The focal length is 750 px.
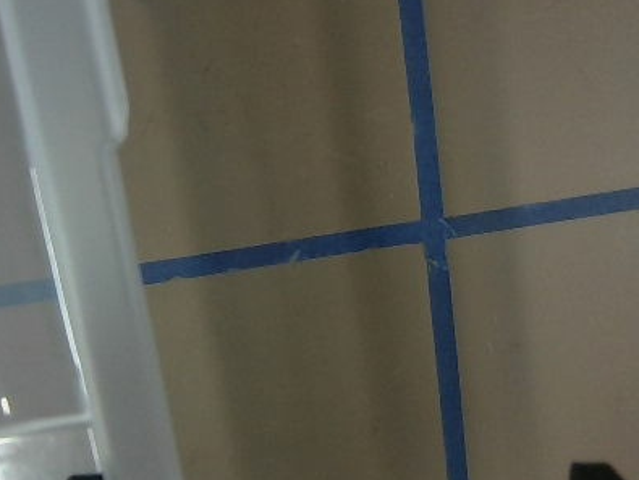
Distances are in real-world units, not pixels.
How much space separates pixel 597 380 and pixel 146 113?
244 mm

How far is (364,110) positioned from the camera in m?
0.322

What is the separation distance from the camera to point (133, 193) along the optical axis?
0.321 m

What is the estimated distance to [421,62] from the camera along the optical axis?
31.9 centimetres

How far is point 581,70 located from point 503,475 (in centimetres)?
19.6

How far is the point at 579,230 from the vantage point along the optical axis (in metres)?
0.347

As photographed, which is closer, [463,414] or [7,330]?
[7,330]

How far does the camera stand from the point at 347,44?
0.314 m

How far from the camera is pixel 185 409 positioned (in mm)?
350

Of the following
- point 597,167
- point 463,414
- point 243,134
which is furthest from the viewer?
point 463,414

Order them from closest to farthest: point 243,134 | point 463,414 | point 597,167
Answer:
point 243,134 → point 597,167 → point 463,414

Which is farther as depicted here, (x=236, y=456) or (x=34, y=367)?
(x=236, y=456)

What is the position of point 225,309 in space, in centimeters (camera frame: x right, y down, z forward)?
(-4.2, 3.1, 33.9)

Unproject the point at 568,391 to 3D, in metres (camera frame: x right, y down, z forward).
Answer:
(0.118, 0.072, 0.368)

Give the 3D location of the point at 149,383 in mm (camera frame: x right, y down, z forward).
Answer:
(-78, 66, 345)

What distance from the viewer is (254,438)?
0.358 meters

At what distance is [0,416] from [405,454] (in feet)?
0.624

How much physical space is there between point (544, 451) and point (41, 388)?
9.48 inches

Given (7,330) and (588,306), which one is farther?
(588,306)

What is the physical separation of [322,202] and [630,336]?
0.161 metres

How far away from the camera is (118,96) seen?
0.309 meters

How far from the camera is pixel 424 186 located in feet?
1.095

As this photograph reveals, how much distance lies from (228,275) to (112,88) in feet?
0.313
